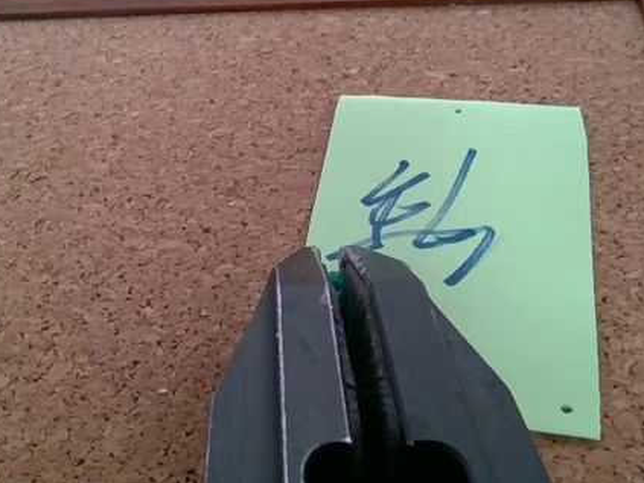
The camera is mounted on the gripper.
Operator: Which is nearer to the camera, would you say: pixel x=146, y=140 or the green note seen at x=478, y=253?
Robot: green note seen at x=478, y=253
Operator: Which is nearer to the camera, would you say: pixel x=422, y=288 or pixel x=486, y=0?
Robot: pixel x=422, y=288
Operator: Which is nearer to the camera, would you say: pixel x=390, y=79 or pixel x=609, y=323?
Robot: pixel x=609, y=323
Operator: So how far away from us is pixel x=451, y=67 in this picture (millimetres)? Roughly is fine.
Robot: 151
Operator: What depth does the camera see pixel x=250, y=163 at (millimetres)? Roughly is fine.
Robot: 134
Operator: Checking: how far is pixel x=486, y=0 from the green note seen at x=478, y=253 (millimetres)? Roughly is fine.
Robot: 90
